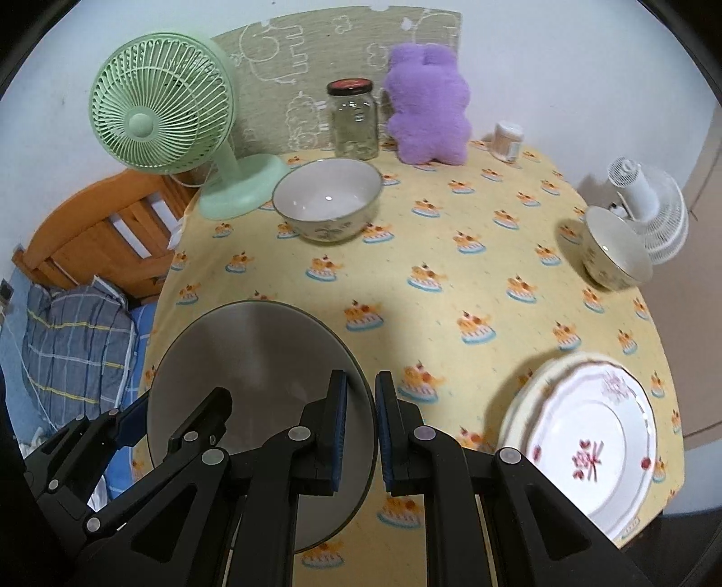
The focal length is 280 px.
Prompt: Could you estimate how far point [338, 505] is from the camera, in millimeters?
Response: 102 mm or so.

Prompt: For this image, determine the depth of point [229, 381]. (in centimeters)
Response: 15 cm.

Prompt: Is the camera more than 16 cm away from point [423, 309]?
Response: Yes.

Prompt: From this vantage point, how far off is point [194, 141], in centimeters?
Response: It's 24 cm away.

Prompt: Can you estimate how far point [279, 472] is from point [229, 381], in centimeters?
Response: Straight line: 10 cm.

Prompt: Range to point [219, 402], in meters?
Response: Somewhere near 0.13 m.

